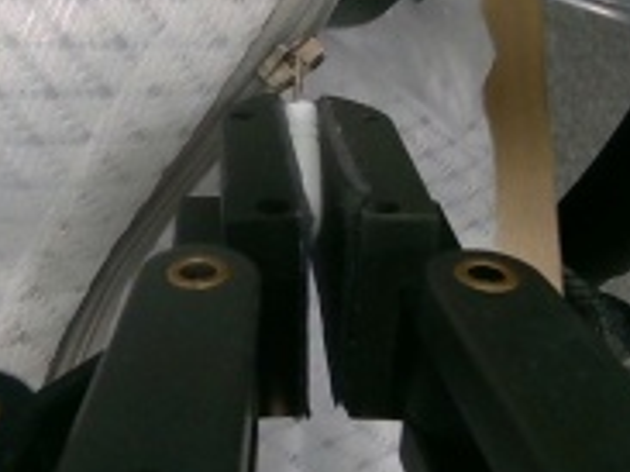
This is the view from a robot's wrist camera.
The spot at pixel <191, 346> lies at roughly 6.7 centimeters from the camera.
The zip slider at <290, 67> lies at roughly 12.6 centimeters from the camera.
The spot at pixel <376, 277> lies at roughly 8.2 centimeters from the camera.
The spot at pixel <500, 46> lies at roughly 23.2 centimeters from the camera.
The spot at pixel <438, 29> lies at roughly 20.9 centimeters from the camera.
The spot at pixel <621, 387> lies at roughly 6.4 centimeters from the camera.
